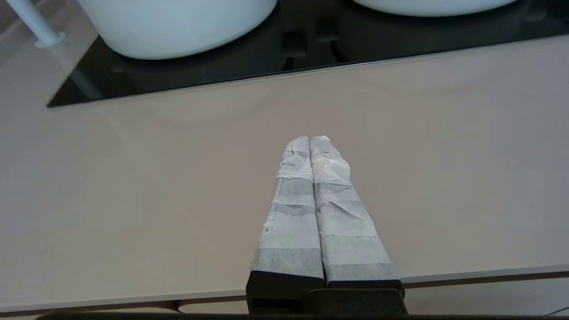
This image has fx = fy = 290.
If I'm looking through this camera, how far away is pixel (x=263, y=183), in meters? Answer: 0.264 meters
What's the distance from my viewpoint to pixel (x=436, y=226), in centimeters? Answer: 21.7 centimeters
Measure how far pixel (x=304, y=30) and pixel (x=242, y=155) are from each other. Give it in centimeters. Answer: 23.8 centimeters
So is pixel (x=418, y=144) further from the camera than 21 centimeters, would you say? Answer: Yes
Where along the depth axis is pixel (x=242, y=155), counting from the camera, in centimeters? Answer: 28.9 centimeters
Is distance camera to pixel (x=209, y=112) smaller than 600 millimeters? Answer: Yes
